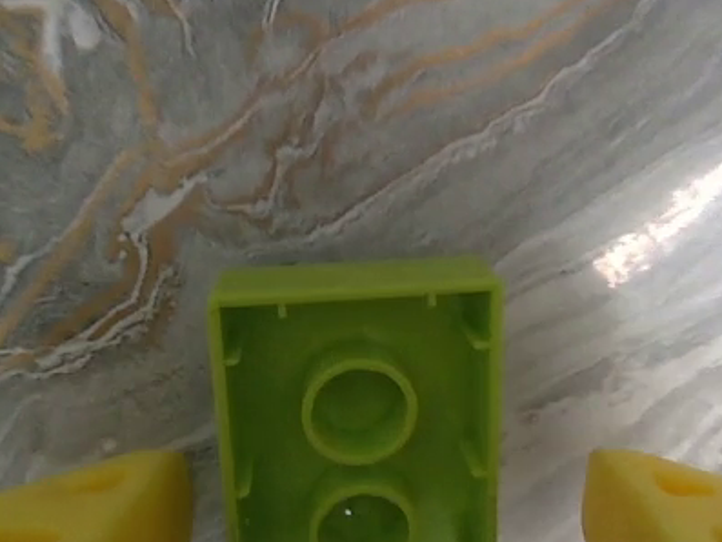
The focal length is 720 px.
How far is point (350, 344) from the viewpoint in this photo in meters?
0.081

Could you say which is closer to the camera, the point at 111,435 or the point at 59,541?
the point at 59,541

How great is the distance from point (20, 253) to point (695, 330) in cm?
8.8

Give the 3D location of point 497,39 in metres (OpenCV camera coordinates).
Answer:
(0.016, -0.028, 0.083)

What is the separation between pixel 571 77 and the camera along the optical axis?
0.085 meters

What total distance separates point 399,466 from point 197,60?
2.09 inches

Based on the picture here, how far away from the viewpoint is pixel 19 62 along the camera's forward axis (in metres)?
0.079

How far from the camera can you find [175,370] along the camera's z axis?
0.302ft

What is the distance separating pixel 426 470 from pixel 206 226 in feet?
0.130

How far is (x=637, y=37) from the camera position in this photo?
0.276 ft

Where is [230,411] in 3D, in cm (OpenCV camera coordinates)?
(-1.4, 1.5, 8.0)

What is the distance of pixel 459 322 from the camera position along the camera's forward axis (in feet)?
0.267

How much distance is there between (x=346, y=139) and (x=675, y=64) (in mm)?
42

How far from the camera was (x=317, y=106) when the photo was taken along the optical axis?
83 mm

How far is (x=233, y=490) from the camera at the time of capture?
0.082m

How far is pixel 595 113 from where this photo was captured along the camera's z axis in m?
0.087

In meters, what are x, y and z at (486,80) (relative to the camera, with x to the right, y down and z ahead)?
(0.015, -0.023, 0.084)

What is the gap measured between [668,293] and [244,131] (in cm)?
5.9

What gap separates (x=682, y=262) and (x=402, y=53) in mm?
47
